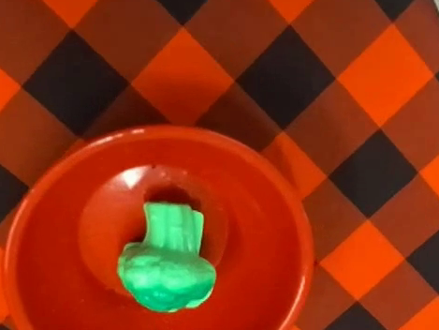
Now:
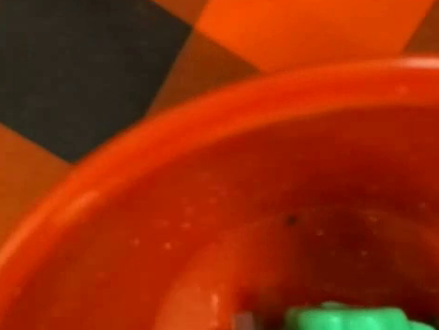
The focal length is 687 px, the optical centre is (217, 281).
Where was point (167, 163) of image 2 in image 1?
[122, 143]
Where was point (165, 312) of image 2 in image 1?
[94, 196]
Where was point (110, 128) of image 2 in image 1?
[87, 115]
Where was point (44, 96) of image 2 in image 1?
[62, 96]
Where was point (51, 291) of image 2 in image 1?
[67, 177]
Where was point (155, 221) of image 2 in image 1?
[103, 158]
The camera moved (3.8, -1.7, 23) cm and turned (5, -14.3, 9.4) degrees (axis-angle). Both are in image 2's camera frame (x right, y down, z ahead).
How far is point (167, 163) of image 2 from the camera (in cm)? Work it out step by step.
Same point in image 1: (122, 143)
Lens distortion: small
With the camera's turn undone = (122, 143) rotated by (-5, 14.3, -9.4) degrees = (278, 208)
Shift in x = 278 - 167 = 111 px
Pixels from centre = 278 - 217 = 61 px
Depth = (focal length * move right - pixels from centre * move ahead) / shift = (687 * 3.8 - 61 * 23) / 111 = (2610.6 - 1403) / 111 = 1207.6 / 111 = 10.9 cm
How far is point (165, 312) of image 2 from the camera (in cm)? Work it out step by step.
Same point in image 1: (94, 196)
Lens distortion: small
With the camera's turn undone = (94, 196) rotated by (-5, 14.3, -9.4) degrees = (259, 264)
Shift in x = 259 - 165 = 94 px
Pixels from centre = 259 - 217 = 42 px
Depth = (focal length * move right - pixels from centre * move ahead) / shift = (687 * 3.8 - 42 * 23) / 94 = (2610.6 - 966) / 94 = 1644.6 / 94 = 17.5 cm
